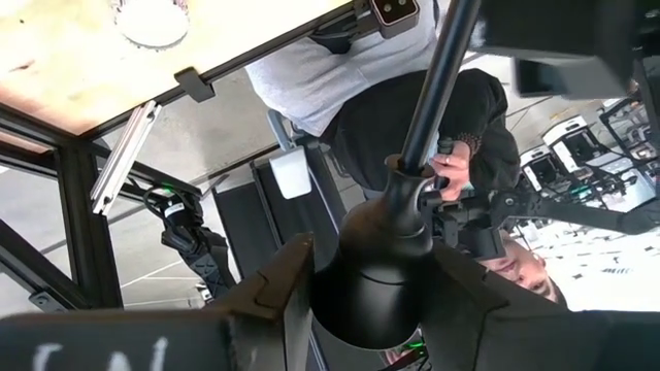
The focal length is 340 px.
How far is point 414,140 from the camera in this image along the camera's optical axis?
0.07 metres

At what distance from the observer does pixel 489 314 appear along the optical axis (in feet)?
0.19

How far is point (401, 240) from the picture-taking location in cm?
7.6

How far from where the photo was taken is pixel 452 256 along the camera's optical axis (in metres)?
0.08

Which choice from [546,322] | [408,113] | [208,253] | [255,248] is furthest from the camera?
[255,248]

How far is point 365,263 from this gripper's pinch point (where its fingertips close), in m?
0.03

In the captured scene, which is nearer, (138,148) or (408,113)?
(138,148)

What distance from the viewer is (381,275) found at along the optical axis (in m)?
0.08

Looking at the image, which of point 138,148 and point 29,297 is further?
point 138,148

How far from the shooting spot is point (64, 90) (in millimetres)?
343

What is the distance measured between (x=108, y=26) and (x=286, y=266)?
0.34m

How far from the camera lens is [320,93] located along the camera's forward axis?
0.77 m

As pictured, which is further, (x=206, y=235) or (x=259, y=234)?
(x=259, y=234)

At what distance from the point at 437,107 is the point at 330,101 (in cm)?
74.2

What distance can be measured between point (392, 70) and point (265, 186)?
1415 millimetres

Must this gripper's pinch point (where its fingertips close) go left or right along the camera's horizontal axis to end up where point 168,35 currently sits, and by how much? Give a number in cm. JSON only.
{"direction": "left", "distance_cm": 15.5}

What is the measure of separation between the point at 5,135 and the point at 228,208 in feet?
5.89

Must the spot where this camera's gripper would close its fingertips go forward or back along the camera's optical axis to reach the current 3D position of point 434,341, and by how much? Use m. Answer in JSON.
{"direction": "back", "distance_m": 0.028}

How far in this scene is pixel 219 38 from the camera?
36.4 cm

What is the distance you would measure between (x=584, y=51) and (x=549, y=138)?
3.34 m

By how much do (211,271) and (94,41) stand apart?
0.40 m

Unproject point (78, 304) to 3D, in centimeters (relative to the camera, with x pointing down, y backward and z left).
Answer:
(11.5, -32.9, 25.3)

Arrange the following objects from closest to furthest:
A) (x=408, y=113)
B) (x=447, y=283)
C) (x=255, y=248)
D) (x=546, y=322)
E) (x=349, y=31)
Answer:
(x=546, y=322), (x=447, y=283), (x=349, y=31), (x=408, y=113), (x=255, y=248)

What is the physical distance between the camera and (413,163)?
6.8cm

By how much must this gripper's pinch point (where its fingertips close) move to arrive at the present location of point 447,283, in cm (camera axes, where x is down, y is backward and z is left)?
(0.2, 3.5, -1.5)

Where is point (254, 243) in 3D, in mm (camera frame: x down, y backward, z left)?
(331, -2005, 472)

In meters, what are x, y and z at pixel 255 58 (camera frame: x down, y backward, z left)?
(-0.160, -0.409, 0.095)
